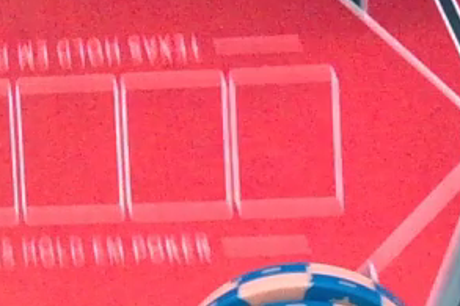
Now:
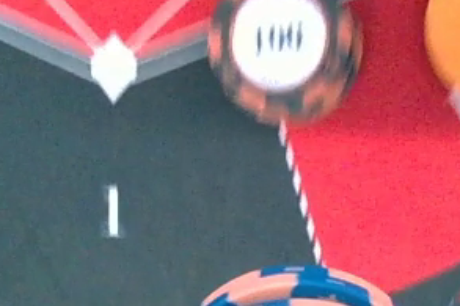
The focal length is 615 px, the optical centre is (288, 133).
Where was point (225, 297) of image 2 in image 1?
on the gripper
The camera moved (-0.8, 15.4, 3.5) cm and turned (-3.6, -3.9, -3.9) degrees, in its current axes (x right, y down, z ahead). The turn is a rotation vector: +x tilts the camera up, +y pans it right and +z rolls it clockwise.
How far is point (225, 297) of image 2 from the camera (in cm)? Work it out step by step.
In image 1: it moves with the camera, so can't triangulate
Depth by eye ≈ 9.1 cm
